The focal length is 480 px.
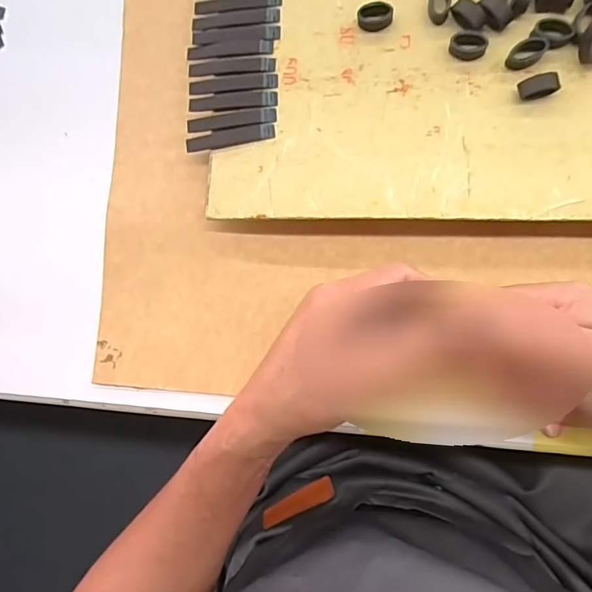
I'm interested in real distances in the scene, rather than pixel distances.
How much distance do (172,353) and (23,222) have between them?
23.0 cm

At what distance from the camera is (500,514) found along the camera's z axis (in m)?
0.394

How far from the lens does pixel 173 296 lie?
333mm

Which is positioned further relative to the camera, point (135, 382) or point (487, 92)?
point (135, 382)

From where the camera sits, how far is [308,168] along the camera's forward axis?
0.988ft

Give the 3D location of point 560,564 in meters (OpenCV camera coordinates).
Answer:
(0.214, 0.216, 0.384)

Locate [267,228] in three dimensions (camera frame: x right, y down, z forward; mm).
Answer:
(-19, -46, 326)

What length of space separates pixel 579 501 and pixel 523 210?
0.899 ft

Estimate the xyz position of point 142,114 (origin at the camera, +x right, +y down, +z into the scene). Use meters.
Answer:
(-0.110, -0.129, 0.339)

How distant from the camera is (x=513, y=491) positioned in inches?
15.87

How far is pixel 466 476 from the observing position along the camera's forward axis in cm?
41.1

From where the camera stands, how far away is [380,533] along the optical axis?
31.4cm

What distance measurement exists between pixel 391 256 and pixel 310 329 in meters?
0.097

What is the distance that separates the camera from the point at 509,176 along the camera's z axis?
281 mm

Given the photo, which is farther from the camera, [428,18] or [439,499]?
[439,499]

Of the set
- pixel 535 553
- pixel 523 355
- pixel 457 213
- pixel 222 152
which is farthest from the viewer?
pixel 535 553

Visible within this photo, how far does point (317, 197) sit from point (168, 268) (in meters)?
0.117

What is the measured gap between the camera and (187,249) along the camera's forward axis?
33.2cm

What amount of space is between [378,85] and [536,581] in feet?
1.164

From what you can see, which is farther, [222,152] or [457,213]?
[222,152]

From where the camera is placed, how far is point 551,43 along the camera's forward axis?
0.926 ft

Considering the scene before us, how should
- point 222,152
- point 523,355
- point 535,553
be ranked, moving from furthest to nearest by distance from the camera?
point 535,553 → point 222,152 → point 523,355

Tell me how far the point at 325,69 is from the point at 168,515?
0.959 ft
